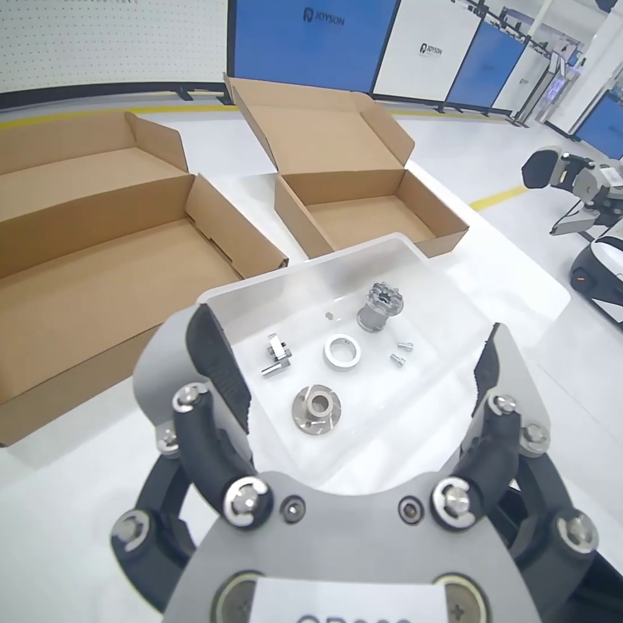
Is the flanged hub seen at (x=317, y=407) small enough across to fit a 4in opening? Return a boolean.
true
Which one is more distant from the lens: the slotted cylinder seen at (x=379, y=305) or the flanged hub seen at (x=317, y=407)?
slotted cylinder
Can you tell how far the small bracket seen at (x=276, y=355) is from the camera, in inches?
13.4
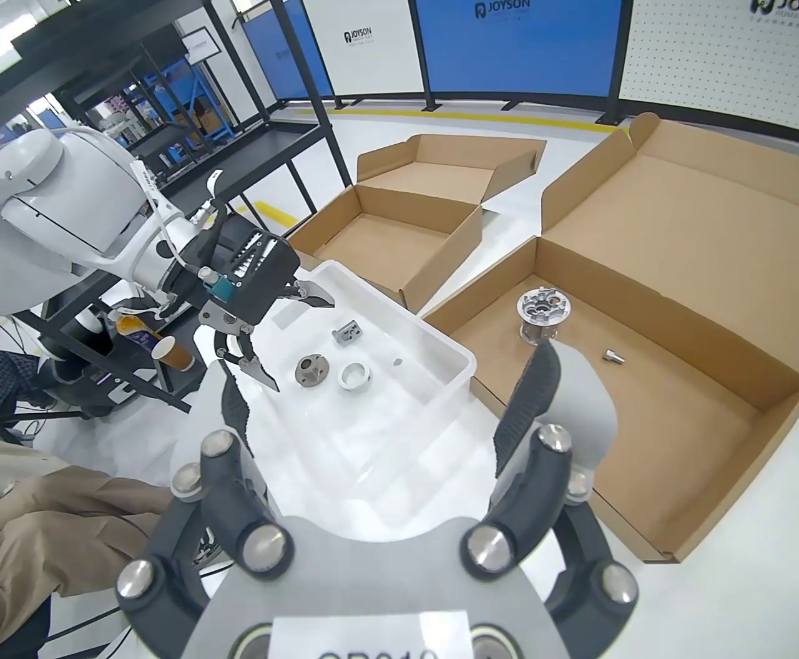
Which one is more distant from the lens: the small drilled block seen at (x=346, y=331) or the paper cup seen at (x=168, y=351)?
paper cup
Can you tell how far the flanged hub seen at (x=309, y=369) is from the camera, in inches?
17.7
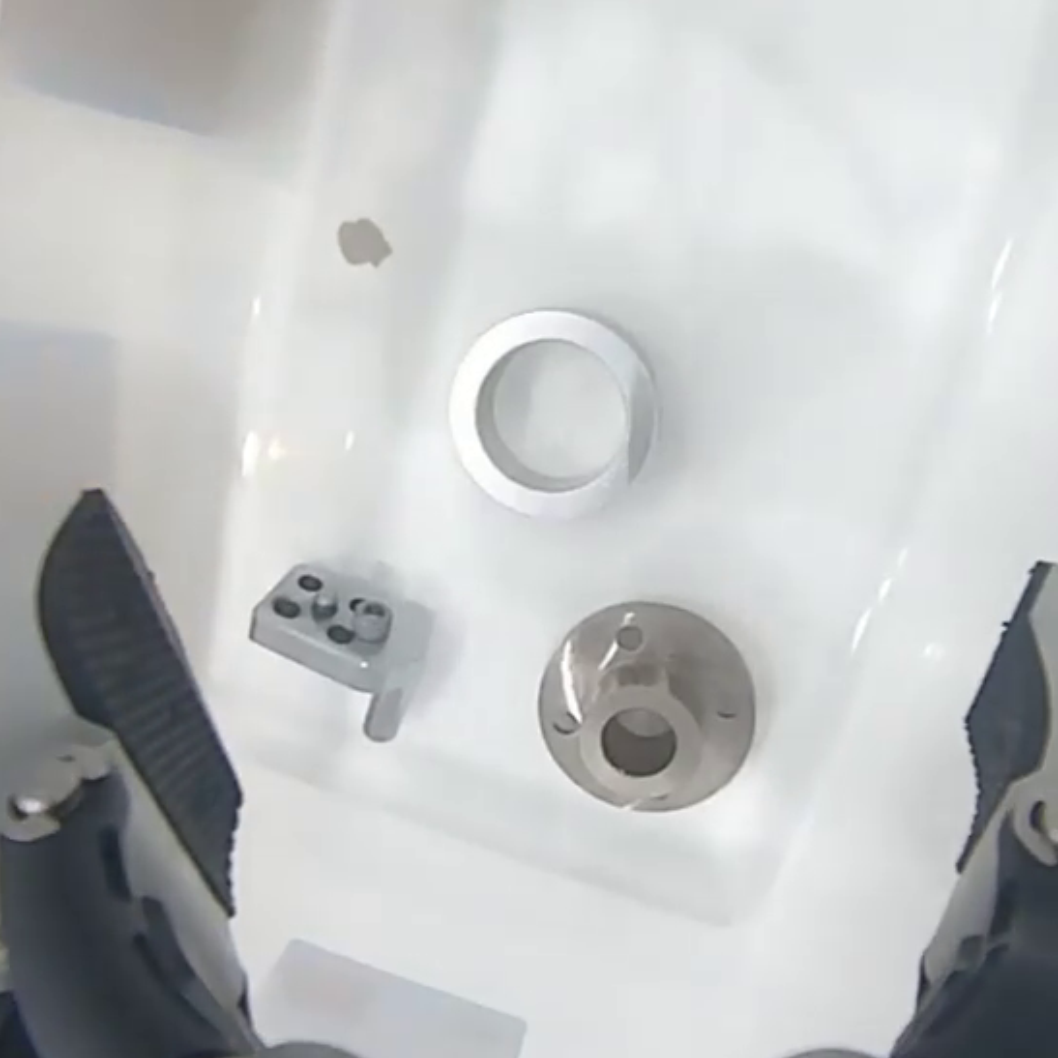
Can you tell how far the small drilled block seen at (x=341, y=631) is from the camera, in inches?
9.3
